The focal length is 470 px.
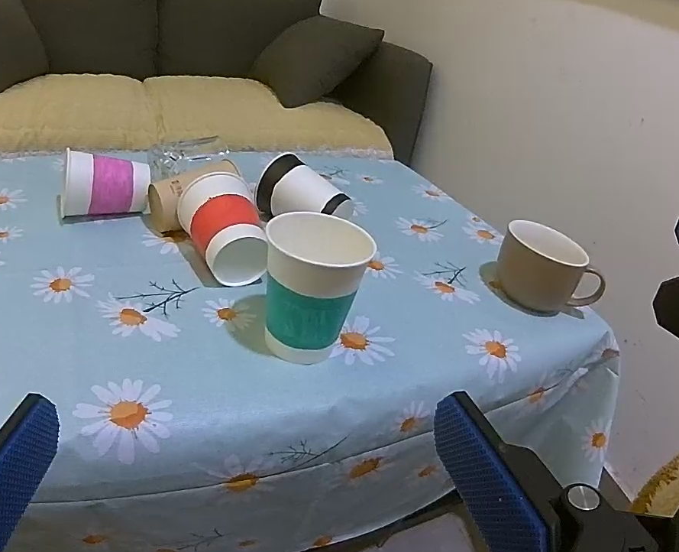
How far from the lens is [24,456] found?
0.258 feet

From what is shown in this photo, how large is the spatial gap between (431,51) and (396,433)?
108.1 cm

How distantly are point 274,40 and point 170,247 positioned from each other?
43.93 inches

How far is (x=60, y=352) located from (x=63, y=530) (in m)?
0.136

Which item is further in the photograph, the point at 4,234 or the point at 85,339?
the point at 4,234

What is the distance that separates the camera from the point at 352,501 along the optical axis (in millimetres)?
392

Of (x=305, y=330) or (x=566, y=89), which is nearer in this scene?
(x=305, y=330)

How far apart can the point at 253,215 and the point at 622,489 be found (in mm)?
856

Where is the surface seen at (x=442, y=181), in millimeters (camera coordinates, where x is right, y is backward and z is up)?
(268, -1171, 236)

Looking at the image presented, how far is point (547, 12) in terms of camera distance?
0.798m

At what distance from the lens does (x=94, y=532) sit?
0.275m

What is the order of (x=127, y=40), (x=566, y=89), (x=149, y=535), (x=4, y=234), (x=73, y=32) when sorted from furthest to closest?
(x=127, y=40), (x=73, y=32), (x=566, y=89), (x=4, y=234), (x=149, y=535)

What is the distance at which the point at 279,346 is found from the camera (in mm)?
332

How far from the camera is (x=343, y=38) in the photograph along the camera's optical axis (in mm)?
1156

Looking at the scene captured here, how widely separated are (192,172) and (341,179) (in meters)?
0.295

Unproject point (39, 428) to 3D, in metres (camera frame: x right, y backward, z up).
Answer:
(-0.066, -0.086, -0.035)

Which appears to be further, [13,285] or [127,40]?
[127,40]

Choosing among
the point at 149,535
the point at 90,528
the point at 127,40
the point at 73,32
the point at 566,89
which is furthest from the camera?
the point at 127,40

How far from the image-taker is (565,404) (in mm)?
507

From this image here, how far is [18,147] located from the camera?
76.7cm

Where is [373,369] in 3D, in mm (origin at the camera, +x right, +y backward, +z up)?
(27, -349, -70)

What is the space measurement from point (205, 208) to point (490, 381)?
28.9 cm

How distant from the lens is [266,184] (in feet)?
1.633
